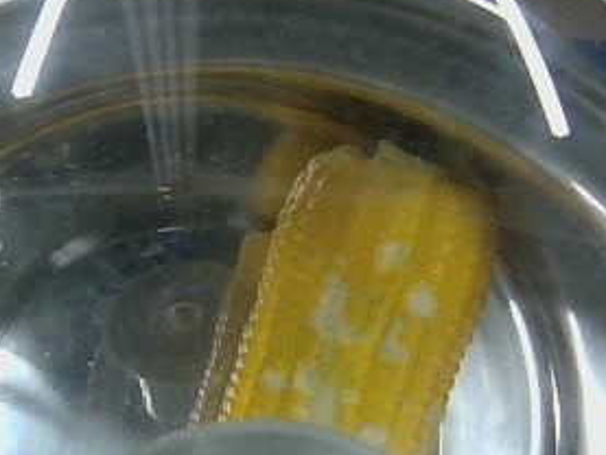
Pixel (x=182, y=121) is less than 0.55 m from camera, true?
yep
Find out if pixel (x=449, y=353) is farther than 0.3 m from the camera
nope
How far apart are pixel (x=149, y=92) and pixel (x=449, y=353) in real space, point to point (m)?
around 0.090 m
